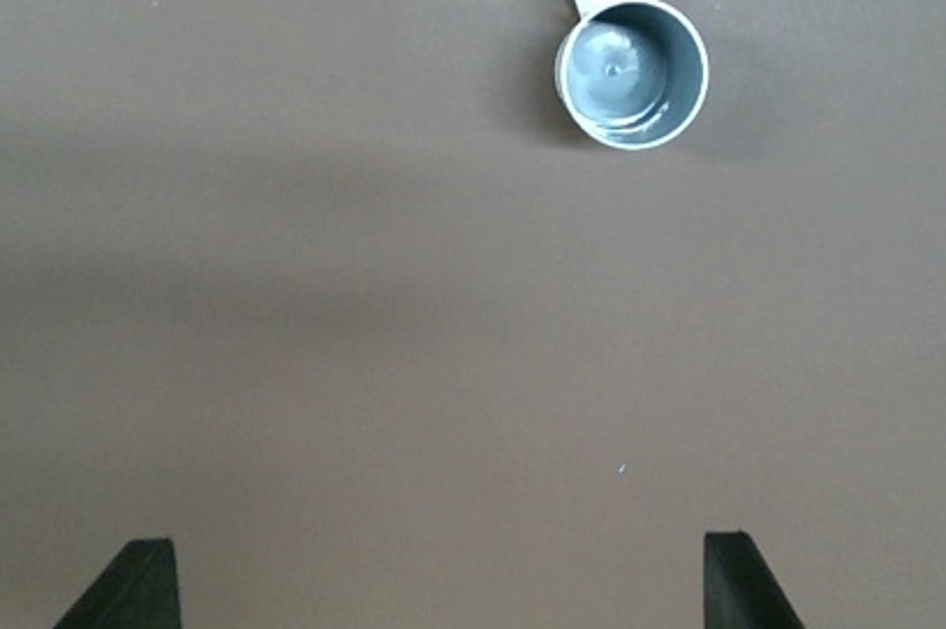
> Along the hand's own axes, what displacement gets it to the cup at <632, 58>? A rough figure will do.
For the tool tip to get to the cup at <632, 58>, move it 97 millimetres to the right, 116 millimetres up and 422 millimetres forward.
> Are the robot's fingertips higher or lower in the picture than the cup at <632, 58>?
The robot's fingertips are lower in the picture.
